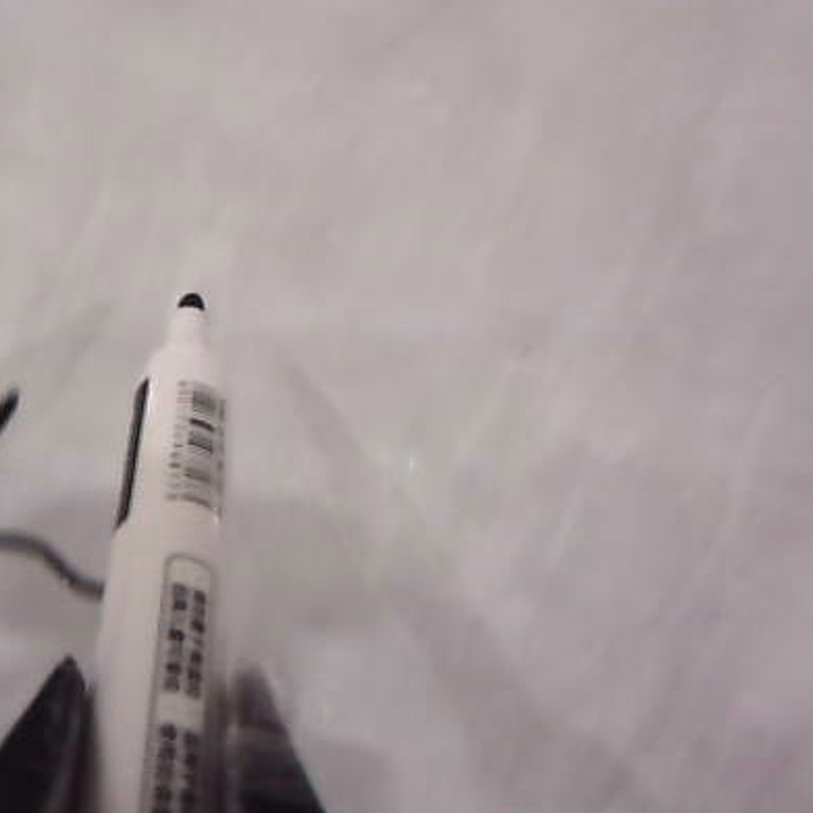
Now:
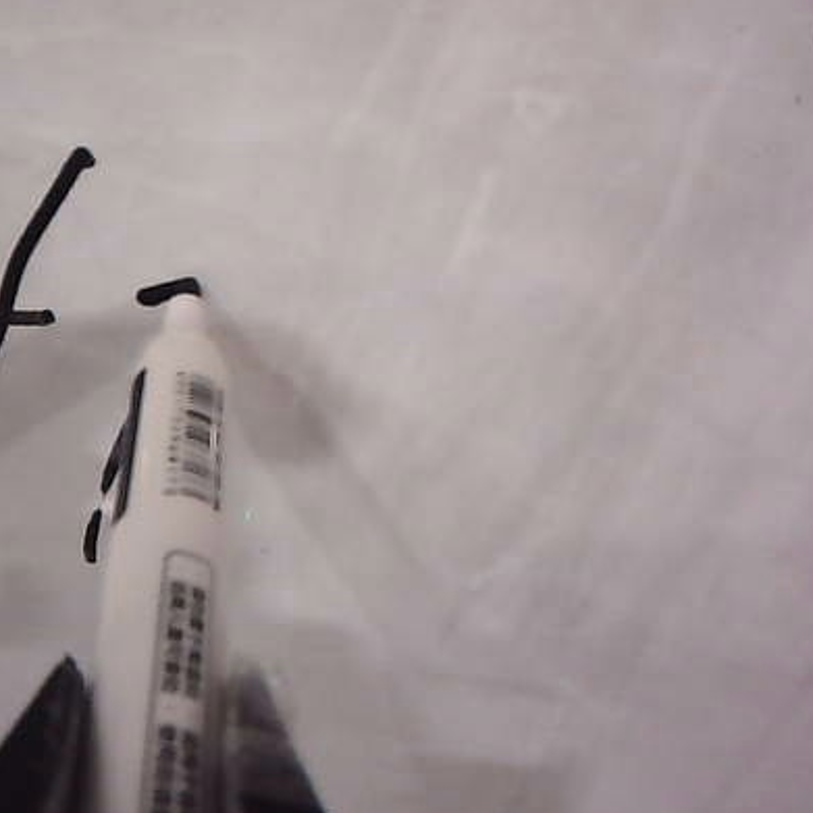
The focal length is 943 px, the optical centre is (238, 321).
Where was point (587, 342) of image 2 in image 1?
[665, 633]
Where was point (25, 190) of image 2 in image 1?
hidden
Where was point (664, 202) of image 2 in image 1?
[718, 523]
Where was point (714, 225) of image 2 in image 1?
[761, 541]
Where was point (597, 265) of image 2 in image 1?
[668, 571]
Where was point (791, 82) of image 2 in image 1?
[810, 433]
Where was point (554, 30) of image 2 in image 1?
[617, 394]
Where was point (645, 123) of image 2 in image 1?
[696, 463]
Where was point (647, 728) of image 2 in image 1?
out of view
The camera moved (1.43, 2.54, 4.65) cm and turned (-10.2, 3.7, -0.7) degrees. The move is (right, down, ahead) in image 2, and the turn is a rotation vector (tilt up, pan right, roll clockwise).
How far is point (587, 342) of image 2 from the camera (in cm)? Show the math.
Same point in image 1: (665, 633)
Lens distortion: small
With the camera's turn undone = (665, 633) rotated by (10.2, -3.7, 0.7) degrees = (575, 454)
Disparity in y = 454 - 342 = 112 px
Pixels from centre = 454 - 321 = 133 px
Depth = (focal length * move down - pixels from centre * move ahead) / disparity = (943 * 2.54 - 133 * 4.65) / 112 = (2395.22 - 618.45) / 112 = 1776.77 / 112 = 15.9 cm
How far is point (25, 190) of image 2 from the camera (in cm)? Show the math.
Same point in image 1: hidden, so can't triangulate
Estimated depth ≈ 15.8 cm
